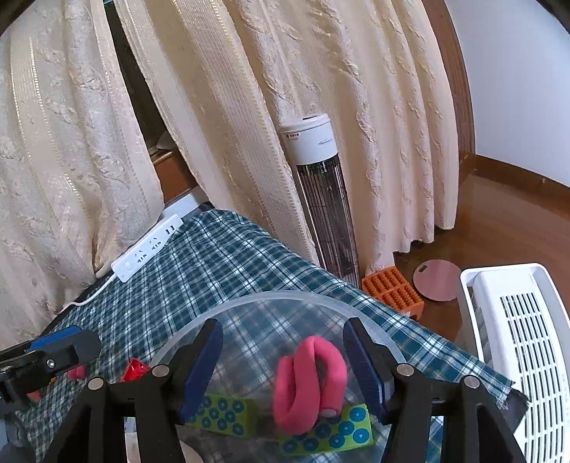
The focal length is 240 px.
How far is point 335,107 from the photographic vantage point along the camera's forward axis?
66.2 centimetres

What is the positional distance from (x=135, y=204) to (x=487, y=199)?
204.7cm

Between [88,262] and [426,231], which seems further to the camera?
[426,231]

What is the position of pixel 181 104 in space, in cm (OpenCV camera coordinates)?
(-23.1, -29.4, 45.8)

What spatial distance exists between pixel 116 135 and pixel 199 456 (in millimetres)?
480

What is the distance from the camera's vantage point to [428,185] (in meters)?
0.965

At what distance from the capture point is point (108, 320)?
319mm

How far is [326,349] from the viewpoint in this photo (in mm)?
160

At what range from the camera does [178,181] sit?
54.7 cm

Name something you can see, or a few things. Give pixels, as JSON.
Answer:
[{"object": "pink hair tie", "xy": [309, 384]}]

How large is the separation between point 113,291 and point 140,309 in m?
0.157

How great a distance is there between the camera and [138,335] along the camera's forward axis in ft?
0.857

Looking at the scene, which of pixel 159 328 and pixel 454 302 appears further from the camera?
pixel 454 302

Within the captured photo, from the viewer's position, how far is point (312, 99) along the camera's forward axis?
658 millimetres

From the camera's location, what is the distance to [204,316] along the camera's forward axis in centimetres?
21.0

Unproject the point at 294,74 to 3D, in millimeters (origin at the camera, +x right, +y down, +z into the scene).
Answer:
(28, -463, 600)

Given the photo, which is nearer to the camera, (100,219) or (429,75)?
(100,219)

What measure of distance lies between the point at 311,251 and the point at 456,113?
168.7 centimetres
